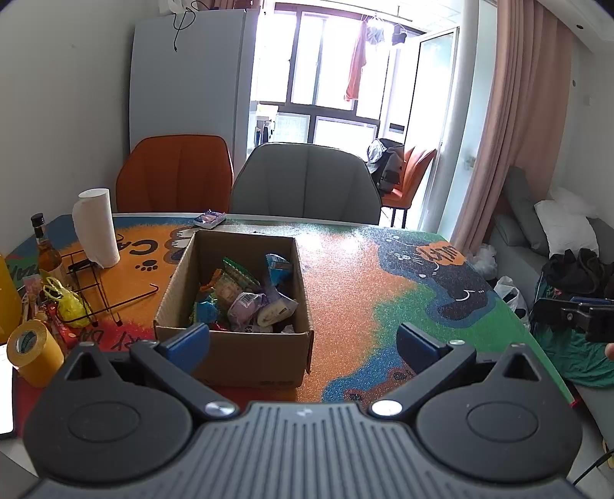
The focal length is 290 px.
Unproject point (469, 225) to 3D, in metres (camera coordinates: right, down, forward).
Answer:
(1.189, -0.243, 1.821)

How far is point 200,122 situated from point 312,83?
236.4cm

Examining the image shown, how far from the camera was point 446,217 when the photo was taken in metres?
1.969

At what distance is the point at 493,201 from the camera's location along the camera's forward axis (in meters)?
1.716

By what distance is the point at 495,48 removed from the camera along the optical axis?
121.6 cm

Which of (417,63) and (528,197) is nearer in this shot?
(528,197)

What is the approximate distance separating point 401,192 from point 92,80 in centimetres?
204.4

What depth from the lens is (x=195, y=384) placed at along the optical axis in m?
0.069

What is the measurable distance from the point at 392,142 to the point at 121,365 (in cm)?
226.4

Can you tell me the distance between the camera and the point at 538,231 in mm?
1532

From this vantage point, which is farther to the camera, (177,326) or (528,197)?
(528,197)

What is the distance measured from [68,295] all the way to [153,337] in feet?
0.509

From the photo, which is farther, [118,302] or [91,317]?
[118,302]

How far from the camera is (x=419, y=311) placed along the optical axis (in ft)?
1.498

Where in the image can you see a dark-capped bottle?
(46, 249)

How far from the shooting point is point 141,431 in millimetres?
46

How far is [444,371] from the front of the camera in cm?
7.4

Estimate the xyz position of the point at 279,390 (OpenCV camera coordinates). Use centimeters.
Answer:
(-2.9, 15.0, 30.3)
